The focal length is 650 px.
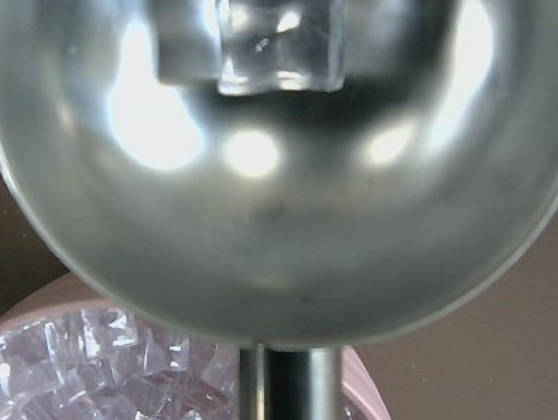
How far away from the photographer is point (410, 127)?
0.146m

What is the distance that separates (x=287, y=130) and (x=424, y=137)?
30 millimetres

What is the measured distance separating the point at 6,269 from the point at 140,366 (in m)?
0.110

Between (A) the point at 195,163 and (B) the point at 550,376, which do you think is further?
(B) the point at 550,376

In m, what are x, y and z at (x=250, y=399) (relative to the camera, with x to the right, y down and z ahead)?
(-0.005, 0.029, 0.103)

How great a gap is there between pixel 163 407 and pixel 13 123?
0.188 metres

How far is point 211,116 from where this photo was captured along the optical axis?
0.465 feet

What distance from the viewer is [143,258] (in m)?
0.129

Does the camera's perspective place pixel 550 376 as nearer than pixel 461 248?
No

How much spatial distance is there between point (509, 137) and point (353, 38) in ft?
0.131

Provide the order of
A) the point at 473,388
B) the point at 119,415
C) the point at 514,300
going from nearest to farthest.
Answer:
the point at 119,415 → the point at 514,300 → the point at 473,388

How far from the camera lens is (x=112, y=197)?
0.437 feet

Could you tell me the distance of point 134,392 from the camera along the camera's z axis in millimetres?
276

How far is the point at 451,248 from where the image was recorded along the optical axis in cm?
13.8

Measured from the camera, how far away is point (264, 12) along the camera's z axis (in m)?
0.139

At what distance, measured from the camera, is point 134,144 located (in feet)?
0.453

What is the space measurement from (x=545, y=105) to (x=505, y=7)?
0.024m

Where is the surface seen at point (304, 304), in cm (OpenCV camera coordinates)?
(0.5, 1.7, 12.2)

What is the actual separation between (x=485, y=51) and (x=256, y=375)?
92 mm

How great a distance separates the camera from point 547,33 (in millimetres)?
154

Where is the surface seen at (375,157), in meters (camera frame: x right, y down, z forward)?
(0.021, -0.011, 0.144)

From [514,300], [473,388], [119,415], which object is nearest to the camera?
[119,415]

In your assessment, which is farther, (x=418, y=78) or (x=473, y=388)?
(x=473, y=388)
